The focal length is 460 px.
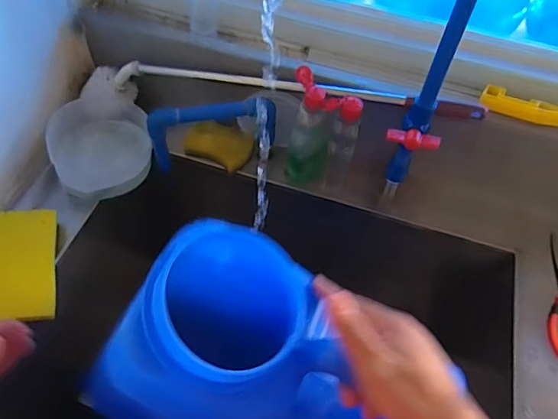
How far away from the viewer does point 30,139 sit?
665 mm

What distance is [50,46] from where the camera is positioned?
656 millimetres

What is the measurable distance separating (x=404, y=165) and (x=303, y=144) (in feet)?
0.48

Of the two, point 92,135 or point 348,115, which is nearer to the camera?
point 348,115

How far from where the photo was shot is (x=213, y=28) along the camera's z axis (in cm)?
69.5

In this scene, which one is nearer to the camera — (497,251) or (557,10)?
(497,251)

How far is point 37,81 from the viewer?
637 mm

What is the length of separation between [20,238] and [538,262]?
0.71 m

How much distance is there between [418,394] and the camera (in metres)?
0.31

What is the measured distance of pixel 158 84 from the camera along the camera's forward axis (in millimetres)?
753

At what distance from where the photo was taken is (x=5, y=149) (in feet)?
2.02

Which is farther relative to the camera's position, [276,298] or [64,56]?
[64,56]

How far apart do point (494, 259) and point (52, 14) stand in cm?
72.3

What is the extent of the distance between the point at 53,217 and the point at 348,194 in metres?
0.43

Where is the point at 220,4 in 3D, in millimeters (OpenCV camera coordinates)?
(-86, -299, 677)

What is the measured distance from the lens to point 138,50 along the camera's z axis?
695 mm

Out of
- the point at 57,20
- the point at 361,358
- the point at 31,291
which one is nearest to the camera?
the point at 361,358

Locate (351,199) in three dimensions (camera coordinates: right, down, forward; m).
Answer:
(0.114, -0.015, 0.729)

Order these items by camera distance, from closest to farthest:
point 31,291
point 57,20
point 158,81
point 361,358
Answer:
point 361,358
point 31,291
point 57,20
point 158,81

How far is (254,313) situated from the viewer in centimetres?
39.6

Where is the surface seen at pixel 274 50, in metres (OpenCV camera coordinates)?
(-0.003, -0.131, 0.379)

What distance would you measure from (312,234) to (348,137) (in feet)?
1.01

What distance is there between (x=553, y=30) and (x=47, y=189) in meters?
0.85
